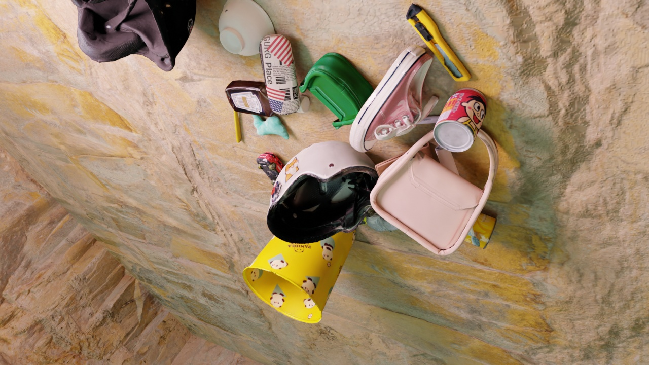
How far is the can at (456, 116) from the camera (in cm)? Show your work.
Edges: (476, 89), (446, 149)
Actual span ≈ 11.1 cm
Span in the image = √((476 − 446)² + (149 − 89)²) = 67 px
Focal length ≈ 470 px
Depth = focal length × actual span ÷ span in the image = 470 × 11.1 ÷ 67 = 77.9 cm
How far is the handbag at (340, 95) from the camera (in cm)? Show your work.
Edges: (314, 64), (358, 112)
Actual span ≈ 12.3 cm
Span in the image = √((358 − 314)² + (112 − 64)²) = 65 px
Depth = focal length × actual span ÷ span in the image = 470 × 12.3 ÷ 65 = 88.9 cm
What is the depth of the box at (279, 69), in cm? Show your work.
Edges: (272, 34), (286, 114)
Actual span ≈ 15.9 cm
Span in the image = √((286 − 272)² + (114 − 34)²) = 81 px
Depth = focal length × actual span ÷ span in the image = 470 × 15.9 ÷ 81 = 92.3 cm
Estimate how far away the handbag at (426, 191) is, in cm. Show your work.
Edges: (371, 191), (490, 191)
Actual span ≈ 21.9 cm
Span in the image = 490 − 371 = 119 px
Depth = focal length × actual span ÷ span in the image = 470 × 21.9 ÷ 119 = 86.5 cm
